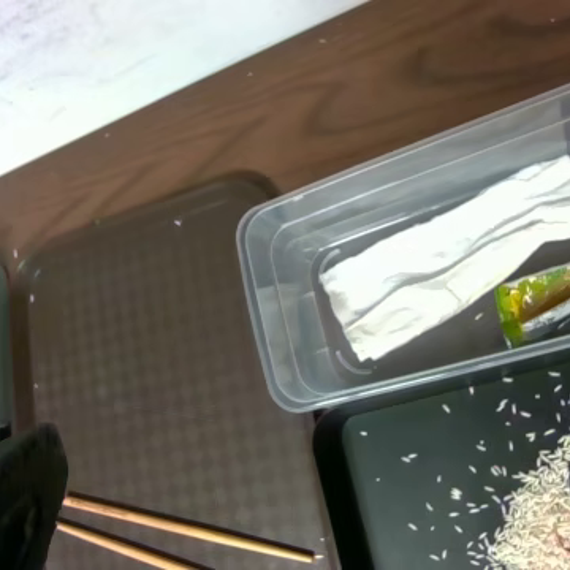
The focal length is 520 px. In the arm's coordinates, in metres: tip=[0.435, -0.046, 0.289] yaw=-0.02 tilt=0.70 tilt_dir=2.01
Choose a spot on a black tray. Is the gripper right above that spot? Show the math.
Black tray: pixel (382, 428)
Where the gripper would land: (456, 405)
Offset right in the picture: about -0.054 m
Offset up in the picture: about -0.018 m
Picture right, in the arm's axes = (cos(yaw), sin(yaw)) = (cos(-0.02), sin(-0.02)) = (1.000, -0.020)
Picture up, in the arm's axes = (-sin(yaw), cos(yaw)) = (0.020, 1.000)
Move = offset right * picture right + offset up * picture up = -0.054 * (1.000, -0.020) + (-0.018) * (0.020, 1.000) = (-0.054, -0.017) m
Target = tip + move = (0.435, -0.046) + (-0.054, -0.017) = (0.381, -0.063) m
Length of the move = sqrt((-0.054)^2 + (-0.017)^2) = 0.057 m
Lined up (within 0.02 m)? 0.057 >= 0.02, so no
